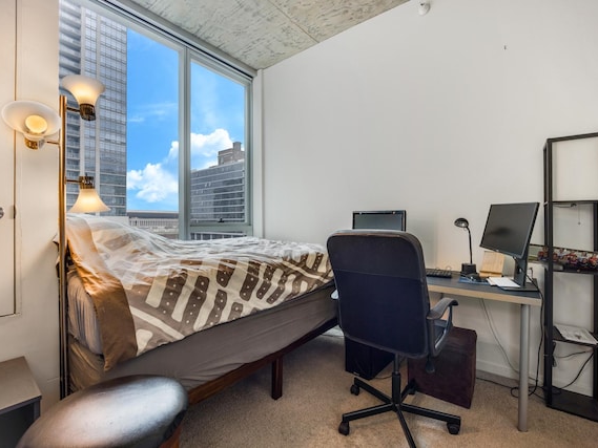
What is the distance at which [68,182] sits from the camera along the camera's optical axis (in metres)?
1.58

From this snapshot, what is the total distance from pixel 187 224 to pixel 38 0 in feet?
6.79

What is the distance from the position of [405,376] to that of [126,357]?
187 centimetres

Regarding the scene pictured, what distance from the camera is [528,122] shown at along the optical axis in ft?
6.66

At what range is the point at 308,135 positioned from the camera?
3.33 meters

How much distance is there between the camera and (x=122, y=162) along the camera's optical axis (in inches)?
112

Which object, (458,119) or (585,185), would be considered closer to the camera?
(585,185)

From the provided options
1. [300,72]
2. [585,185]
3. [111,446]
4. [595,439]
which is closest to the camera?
[111,446]

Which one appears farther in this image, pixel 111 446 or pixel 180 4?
pixel 180 4

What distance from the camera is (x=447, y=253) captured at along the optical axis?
2.37 meters

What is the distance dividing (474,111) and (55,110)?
9.06 feet

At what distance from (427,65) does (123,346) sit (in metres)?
2.90

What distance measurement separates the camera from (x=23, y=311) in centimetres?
152

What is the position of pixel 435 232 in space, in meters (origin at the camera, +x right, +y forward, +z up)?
(1.16, 2.42, -0.07)

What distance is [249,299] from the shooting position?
1.58 m

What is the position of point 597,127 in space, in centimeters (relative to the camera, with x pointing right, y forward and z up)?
(192, 180, 62)

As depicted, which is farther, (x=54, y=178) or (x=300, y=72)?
(x=300, y=72)

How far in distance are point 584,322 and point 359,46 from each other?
116 inches

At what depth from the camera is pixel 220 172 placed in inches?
147

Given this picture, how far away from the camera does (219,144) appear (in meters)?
3.70

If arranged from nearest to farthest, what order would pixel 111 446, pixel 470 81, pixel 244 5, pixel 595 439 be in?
pixel 111 446 < pixel 595 439 < pixel 470 81 < pixel 244 5

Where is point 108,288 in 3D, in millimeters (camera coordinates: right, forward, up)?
(-770, 1207, -260)

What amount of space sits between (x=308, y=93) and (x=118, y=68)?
6.26ft
